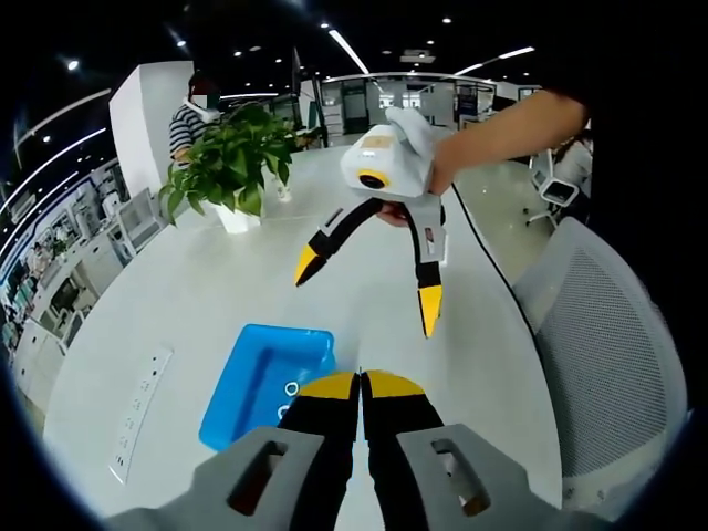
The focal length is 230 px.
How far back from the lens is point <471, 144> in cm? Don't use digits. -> twenty-two centimetres
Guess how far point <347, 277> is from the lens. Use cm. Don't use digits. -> forty-one centimetres
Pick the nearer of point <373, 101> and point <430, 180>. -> point <430, 180>
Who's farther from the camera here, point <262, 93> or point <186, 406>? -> point <262, 93>
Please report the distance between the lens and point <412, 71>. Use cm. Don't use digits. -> four hundred five centimetres
